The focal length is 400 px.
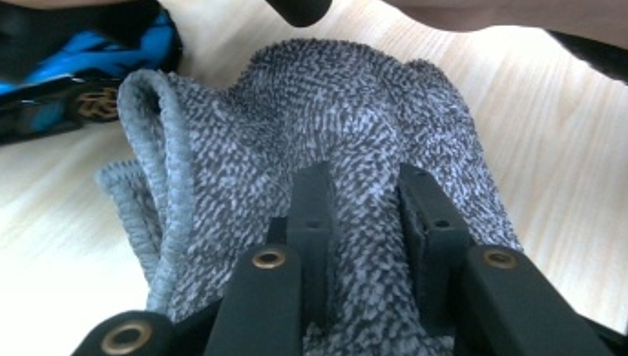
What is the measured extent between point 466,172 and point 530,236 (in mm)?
90

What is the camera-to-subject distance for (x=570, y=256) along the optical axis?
6.40 inches

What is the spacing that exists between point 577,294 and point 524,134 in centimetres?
7.4

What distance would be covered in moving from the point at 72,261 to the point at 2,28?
77mm

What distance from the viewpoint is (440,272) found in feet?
0.215

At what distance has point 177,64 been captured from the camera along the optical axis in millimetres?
163

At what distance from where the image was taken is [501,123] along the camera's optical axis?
0.186 metres

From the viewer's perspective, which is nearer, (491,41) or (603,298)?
(603,298)

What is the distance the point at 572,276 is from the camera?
159 millimetres

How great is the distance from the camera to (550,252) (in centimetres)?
16.2

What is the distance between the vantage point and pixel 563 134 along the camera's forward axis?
7.49 inches

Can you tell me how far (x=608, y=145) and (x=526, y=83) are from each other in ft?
0.164

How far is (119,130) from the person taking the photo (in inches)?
5.90

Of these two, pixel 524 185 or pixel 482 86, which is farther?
pixel 482 86

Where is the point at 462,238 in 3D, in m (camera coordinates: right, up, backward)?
(0.024, -0.010, -0.064)

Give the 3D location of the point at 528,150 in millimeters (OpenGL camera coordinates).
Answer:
(100, 13, -182)

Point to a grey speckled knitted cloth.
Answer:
[336, 126]

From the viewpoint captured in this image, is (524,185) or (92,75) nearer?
(92,75)
